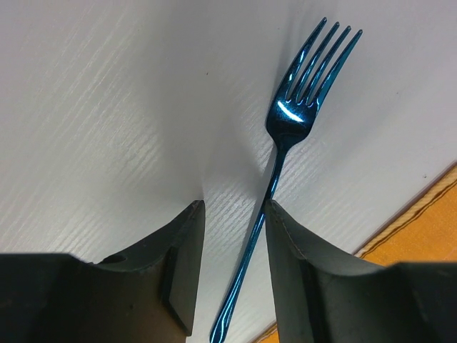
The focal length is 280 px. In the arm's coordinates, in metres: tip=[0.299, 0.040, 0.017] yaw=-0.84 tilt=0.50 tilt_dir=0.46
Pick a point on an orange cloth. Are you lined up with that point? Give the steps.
Orange cloth: pixel (423, 235)
Going straight down, the gripper lands at: (232, 203)
Error right in the image: about 0.121 m
Error up in the image: about -0.032 m
Image right, in the arm's axes = (cos(yaw), sin(yaw)) = (cos(-0.84), sin(-0.84)) = (0.667, -0.745)
Image up, in the arm's axes = (-sin(yaw), cos(yaw)) = (0.745, 0.667)
Move = error right * image right + error up * image up = 0.121 * (0.667, -0.745) + (-0.032) * (0.745, 0.667) = (0.057, -0.111) m
Goal = tip + move = (0.299, 0.040) + (0.057, -0.111) = (0.356, -0.071) m
Length of the move = sqrt(0.057^2 + (-0.111)^2) = 0.125 m
Lined up (within 0.02 m)? 0.125 >= 0.02, so no
